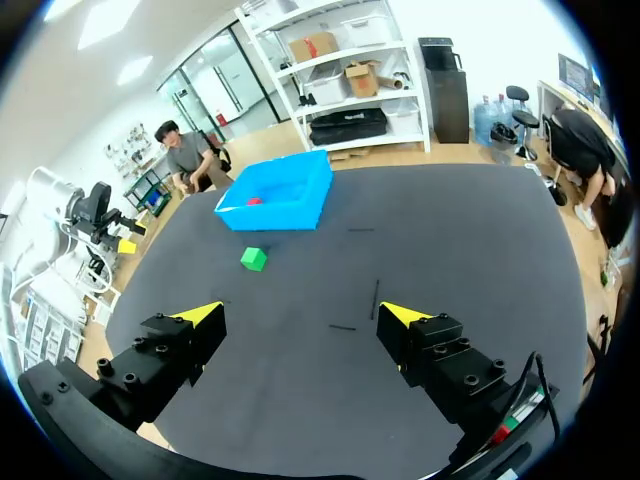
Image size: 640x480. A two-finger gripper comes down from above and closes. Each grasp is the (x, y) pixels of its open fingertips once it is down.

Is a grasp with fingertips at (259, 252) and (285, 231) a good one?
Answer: No

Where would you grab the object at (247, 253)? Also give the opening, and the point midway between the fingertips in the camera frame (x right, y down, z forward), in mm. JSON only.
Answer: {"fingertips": [[242, 269], [268, 249]], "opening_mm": 63, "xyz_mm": [-99, 49, 385]}

